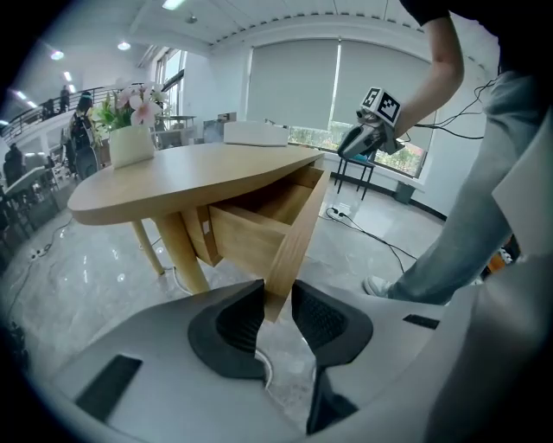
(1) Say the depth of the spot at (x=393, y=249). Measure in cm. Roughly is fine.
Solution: ~71 cm
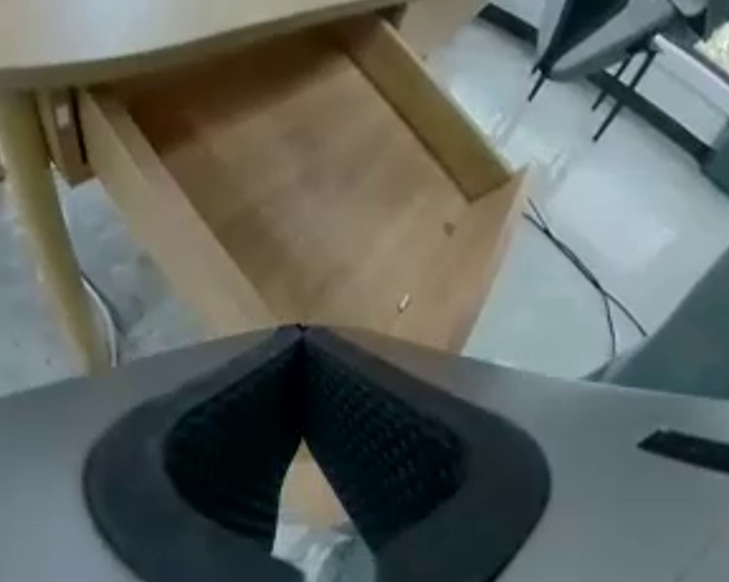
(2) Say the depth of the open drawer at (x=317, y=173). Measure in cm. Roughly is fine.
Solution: ~35 cm
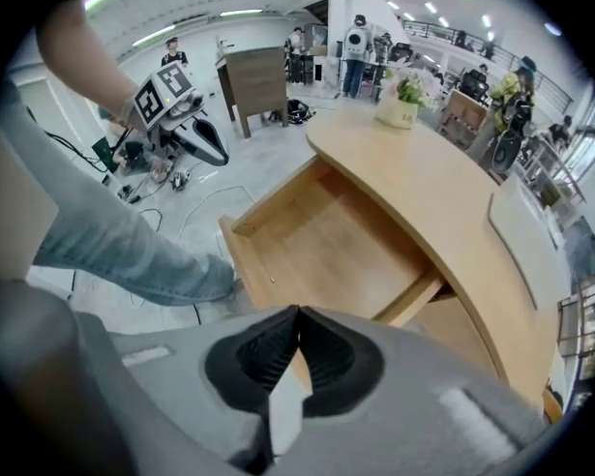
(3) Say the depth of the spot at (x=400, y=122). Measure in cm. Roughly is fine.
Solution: ~30 cm
